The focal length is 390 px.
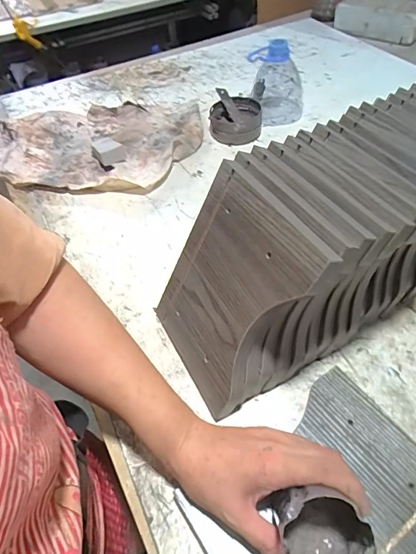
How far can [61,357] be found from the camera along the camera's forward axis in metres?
0.300

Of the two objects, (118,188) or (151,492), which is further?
(118,188)

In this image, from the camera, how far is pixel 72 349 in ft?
0.978

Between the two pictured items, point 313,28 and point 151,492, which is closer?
point 151,492

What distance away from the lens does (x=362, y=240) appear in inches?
10.70

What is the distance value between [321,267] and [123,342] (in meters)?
0.172

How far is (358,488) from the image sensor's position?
0.258 m

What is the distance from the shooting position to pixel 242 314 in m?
0.329

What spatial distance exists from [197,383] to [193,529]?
0.124m

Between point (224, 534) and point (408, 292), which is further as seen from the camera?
point (408, 292)

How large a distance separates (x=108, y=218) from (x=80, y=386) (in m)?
0.327

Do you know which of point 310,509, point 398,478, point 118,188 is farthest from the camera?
point 118,188

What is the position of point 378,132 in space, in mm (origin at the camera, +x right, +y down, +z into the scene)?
(164, -140, 372)

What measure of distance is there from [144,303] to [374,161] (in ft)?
0.947

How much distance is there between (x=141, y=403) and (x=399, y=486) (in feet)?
0.723

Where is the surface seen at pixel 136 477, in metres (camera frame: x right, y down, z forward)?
(-0.063, 0.177, 0.340)

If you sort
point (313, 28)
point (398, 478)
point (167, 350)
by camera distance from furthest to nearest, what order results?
point (313, 28) → point (167, 350) → point (398, 478)

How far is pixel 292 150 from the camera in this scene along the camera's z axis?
13.88 inches

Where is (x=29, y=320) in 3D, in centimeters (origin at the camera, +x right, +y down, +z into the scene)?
(-13.5, 3.3, 29.2)

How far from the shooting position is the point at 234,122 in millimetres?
681

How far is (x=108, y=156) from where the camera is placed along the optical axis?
0.650 metres

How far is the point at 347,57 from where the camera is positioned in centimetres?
89.6

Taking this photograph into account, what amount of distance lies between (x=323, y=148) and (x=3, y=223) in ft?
0.898
